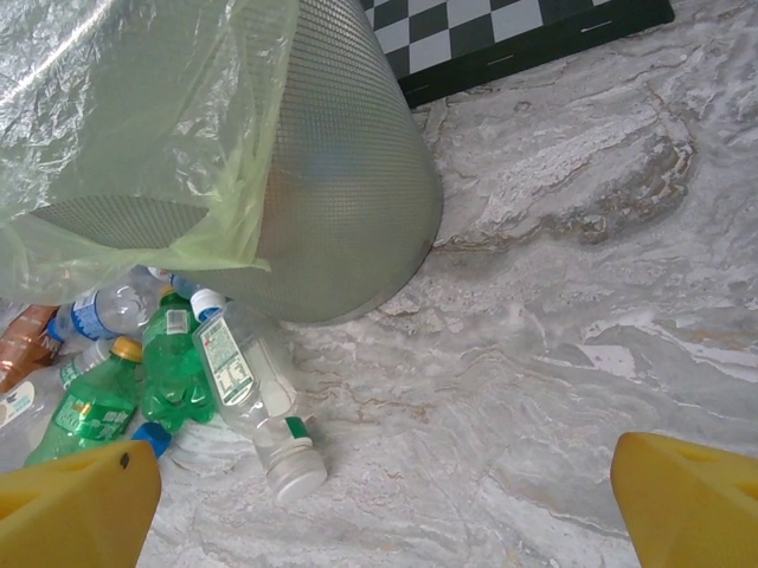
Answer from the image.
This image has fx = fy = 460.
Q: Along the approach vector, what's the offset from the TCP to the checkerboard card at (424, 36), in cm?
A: 42.9
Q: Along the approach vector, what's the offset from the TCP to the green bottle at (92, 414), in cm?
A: 26.7
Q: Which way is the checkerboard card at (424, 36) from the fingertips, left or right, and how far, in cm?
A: right by 4.3
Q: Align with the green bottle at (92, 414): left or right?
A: left
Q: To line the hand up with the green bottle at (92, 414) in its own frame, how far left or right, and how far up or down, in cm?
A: left by 26.8, then down by 22.0
